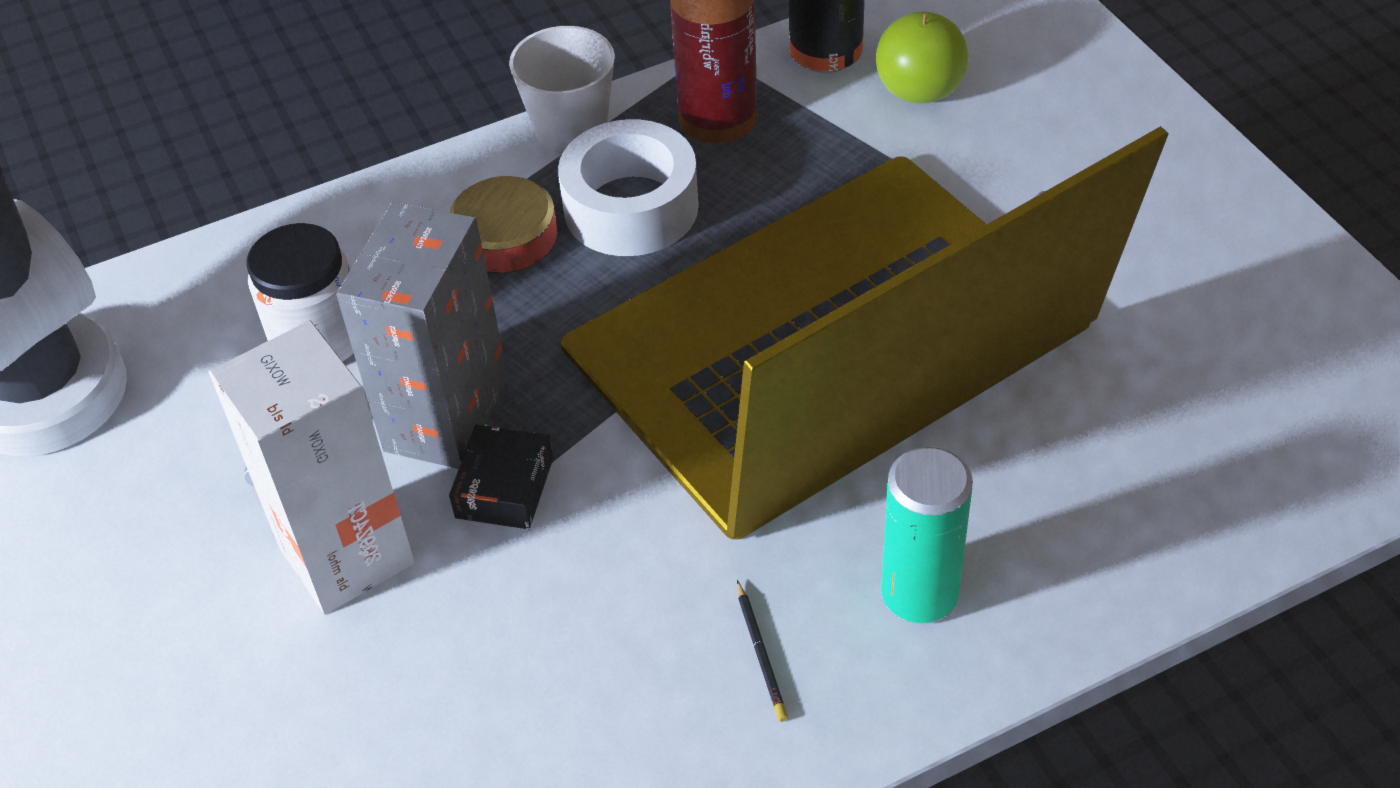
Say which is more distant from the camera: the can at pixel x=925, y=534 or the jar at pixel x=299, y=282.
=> jar
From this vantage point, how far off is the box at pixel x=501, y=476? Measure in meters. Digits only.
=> 1.24
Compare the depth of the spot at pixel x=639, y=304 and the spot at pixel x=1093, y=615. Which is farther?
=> spot at pixel x=639, y=304
